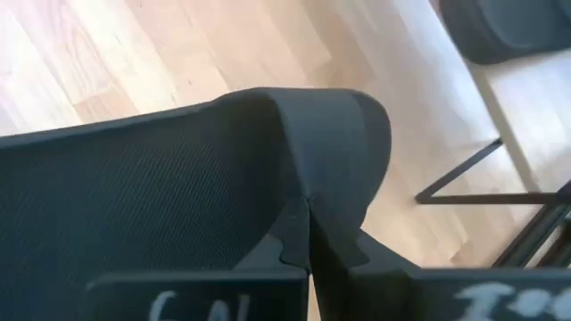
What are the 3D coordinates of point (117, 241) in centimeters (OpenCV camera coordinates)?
(-5.9, 2.9, 10.1)

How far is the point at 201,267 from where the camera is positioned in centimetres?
11.3

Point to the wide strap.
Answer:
(307, 191)

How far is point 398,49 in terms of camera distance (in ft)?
1.348

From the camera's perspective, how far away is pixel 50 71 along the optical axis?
0.265m

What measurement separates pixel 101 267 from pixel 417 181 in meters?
0.374

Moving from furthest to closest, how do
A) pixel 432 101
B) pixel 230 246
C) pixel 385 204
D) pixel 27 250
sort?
pixel 432 101 → pixel 385 204 → pixel 230 246 → pixel 27 250

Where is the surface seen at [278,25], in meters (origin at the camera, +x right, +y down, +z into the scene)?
(-0.007, -0.163, 0.354)

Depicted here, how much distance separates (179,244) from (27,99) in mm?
255

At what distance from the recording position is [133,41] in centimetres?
29.4

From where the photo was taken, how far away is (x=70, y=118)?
0.878 ft

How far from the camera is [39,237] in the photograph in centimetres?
9.0

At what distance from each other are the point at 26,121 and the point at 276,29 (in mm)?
269

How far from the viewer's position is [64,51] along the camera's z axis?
0.891 feet

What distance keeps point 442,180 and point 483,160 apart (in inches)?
3.45

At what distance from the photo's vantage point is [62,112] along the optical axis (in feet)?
0.871

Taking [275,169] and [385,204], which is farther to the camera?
[385,204]

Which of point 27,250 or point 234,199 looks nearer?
point 27,250
